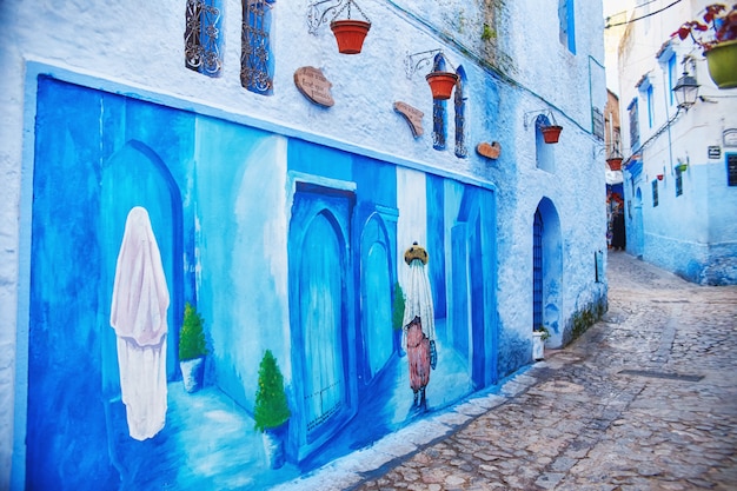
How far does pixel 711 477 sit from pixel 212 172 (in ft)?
14.8

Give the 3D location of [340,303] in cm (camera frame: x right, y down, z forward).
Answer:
(-24, 50, 498)

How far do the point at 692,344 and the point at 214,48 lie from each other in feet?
30.9

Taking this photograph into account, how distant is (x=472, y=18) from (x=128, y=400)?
20.9ft

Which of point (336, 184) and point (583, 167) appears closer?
point (336, 184)

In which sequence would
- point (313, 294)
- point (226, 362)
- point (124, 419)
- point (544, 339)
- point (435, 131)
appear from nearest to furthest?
point (124, 419) < point (226, 362) < point (313, 294) < point (435, 131) < point (544, 339)

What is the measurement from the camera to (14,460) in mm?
2670

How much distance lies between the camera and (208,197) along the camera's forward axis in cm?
376

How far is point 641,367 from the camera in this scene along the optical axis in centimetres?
863

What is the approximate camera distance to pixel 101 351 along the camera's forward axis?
307 cm

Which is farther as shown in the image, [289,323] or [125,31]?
[289,323]

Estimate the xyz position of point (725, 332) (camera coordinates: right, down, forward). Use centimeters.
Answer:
(652, 159, 1044)

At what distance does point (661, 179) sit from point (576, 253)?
11.0 meters

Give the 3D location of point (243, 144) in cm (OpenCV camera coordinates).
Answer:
(-88, -71, 402)

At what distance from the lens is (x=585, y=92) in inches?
462

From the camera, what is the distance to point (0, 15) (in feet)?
8.81

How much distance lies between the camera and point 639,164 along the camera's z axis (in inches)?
901

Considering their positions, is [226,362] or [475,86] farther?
[475,86]

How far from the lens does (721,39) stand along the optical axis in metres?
4.40

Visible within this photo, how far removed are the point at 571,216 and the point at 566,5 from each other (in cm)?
408

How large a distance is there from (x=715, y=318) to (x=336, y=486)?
34.0ft

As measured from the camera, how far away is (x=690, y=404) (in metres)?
6.66

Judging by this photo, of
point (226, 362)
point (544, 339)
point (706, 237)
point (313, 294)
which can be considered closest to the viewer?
point (226, 362)
